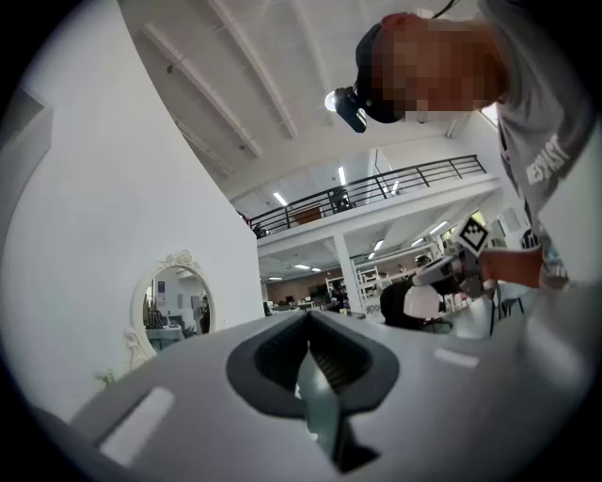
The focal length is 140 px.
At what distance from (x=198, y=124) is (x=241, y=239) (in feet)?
15.172

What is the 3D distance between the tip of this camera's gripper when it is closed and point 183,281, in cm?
99.4

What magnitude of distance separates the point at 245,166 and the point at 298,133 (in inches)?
89.86

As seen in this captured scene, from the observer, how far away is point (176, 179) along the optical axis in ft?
2.543

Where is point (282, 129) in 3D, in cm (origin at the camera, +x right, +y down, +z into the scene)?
(-65.3, -360.5, 387.2)

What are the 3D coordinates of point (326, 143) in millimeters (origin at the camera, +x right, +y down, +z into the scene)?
(774, -3145, 4026)

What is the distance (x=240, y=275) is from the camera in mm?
1243

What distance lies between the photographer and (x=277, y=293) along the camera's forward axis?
21.765 ft

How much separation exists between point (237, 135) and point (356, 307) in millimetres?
5841

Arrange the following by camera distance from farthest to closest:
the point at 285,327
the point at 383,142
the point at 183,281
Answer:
1. the point at 383,142
2. the point at 183,281
3. the point at 285,327

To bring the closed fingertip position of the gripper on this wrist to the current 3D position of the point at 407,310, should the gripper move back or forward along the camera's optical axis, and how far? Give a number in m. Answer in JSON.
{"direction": "forward", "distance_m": 0.150}

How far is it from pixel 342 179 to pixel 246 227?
16.322 ft

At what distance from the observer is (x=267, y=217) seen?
4272 millimetres

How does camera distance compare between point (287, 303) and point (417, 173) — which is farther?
point (287, 303)

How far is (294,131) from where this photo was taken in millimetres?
3922

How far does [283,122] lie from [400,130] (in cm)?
381.1

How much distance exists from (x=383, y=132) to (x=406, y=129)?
2.956 ft

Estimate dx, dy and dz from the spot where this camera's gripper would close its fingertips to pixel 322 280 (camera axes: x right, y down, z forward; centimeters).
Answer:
(89.8, 179.3, 637.8)

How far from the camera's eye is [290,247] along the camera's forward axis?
3.594 m

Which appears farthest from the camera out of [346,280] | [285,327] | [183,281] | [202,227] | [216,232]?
[346,280]

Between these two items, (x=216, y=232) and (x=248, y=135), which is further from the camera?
(x=248, y=135)

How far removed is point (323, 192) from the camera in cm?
390.1

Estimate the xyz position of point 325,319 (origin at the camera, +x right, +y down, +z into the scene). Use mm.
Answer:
(16, 54, 89)

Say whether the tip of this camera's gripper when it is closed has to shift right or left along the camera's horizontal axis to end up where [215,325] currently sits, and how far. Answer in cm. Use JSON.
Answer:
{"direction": "left", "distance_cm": 59.6}

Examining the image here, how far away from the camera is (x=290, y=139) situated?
427.0cm

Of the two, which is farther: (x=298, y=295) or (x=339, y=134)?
(x=298, y=295)

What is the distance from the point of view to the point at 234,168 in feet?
15.738
